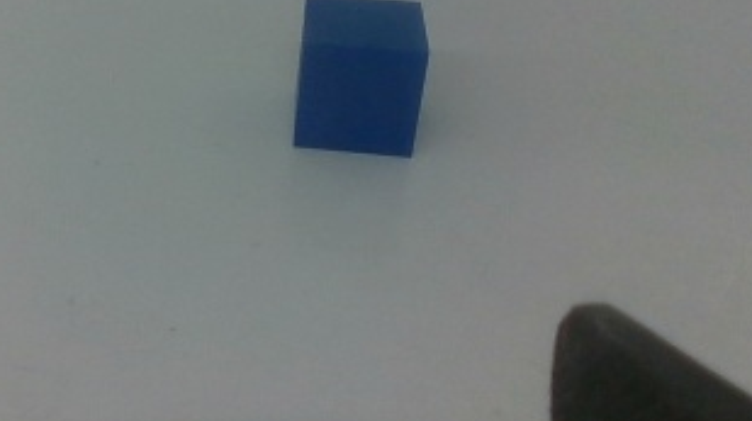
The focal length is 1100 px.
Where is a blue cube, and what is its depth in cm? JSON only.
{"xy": [361, 42], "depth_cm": 44.1}
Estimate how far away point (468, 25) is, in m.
0.587
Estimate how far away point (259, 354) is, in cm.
36.3
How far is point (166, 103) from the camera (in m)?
0.505
